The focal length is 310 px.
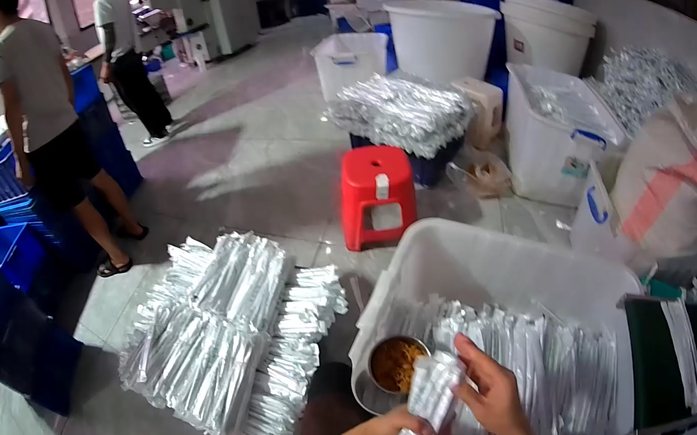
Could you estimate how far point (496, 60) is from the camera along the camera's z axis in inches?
79.36

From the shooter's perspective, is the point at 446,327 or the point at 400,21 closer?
the point at 446,327

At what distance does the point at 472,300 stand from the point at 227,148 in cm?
171.6

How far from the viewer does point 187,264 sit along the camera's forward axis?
36.27 inches

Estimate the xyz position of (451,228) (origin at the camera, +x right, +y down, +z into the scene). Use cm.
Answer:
(26.2, 2.9, 76.1)

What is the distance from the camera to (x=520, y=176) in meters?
1.330

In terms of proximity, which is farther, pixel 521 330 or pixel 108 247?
pixel 108 247

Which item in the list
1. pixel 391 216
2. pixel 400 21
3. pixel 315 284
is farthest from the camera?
pixel 400 21

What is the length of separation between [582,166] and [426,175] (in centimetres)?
75.8

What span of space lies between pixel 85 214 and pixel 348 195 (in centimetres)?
122.3

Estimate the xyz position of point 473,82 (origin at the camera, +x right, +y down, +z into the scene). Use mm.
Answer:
(756, -798, 1622)

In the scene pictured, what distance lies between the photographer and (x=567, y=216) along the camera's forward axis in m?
1.260

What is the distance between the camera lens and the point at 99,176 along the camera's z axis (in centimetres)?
114.5

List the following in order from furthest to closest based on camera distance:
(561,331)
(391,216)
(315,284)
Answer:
(391,216) → (315,284) → (561,331)

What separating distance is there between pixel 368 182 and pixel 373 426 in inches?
32.98

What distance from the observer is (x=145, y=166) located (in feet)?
6.126

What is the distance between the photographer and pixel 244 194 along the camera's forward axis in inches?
60.27

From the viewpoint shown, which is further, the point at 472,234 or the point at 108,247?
the point at 108,247

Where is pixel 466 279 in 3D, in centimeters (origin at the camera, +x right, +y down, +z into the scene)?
(35.0, 18.4, 86.5)

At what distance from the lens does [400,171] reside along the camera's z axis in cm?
110.6

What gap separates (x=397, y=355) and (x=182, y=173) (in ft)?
5.580

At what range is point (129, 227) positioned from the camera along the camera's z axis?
53.88 inches

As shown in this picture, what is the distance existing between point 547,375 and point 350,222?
0.860 meters
